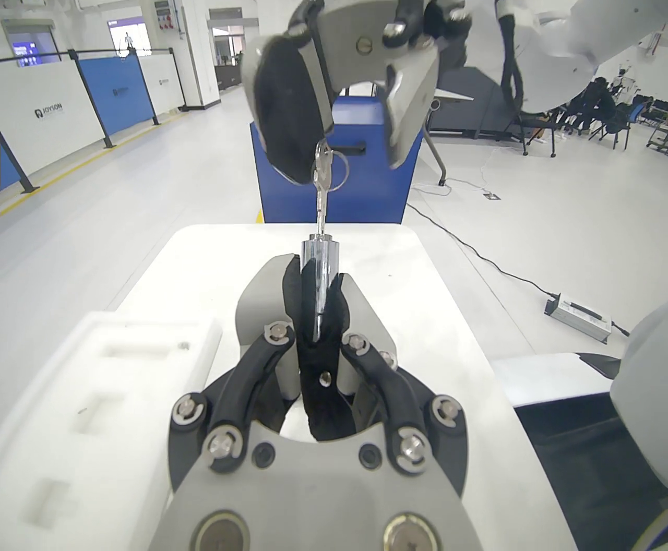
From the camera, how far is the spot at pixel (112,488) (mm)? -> 210mm.
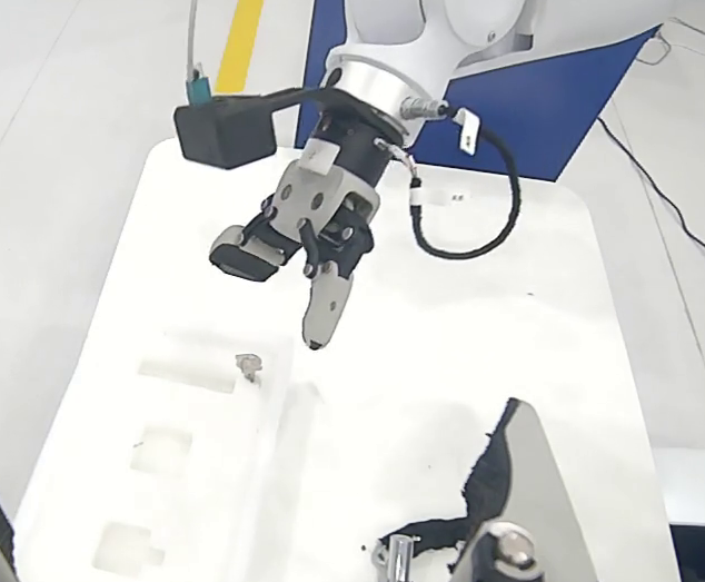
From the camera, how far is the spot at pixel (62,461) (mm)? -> 407mm.
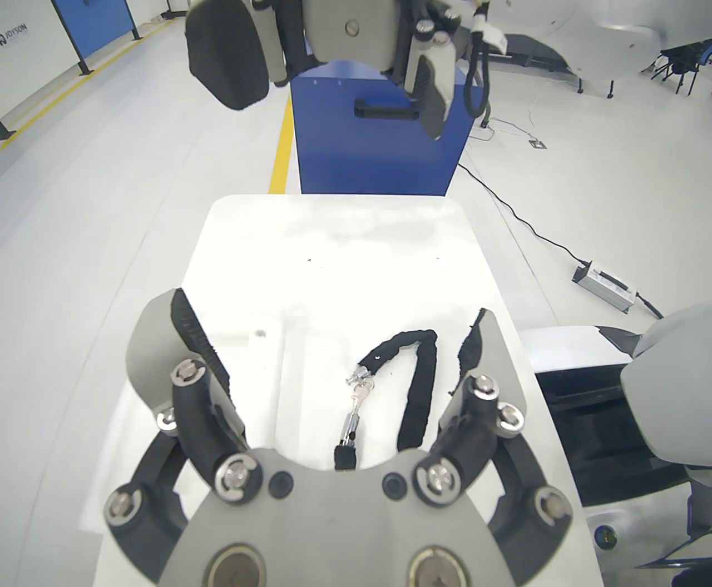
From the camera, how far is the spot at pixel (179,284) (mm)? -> 1196mm.
